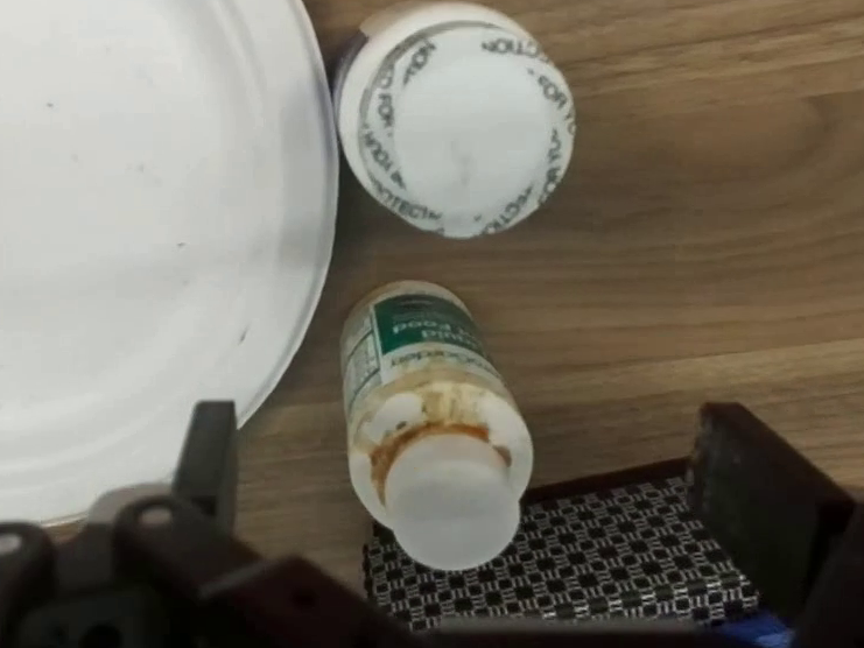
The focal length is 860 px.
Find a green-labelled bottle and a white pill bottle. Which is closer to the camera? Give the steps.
Green-labelled bottle: pixel (449, 392), depth ≈ 18.9 cm
White pill bottle: pixel (464, 124), depth ≈ 15.8 cm
Compare the depths: 15.8 < 18.9
Closer to the camera: white pill bottle
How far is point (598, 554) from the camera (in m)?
0.24
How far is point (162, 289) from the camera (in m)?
0.26
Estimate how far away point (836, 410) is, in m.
0.28
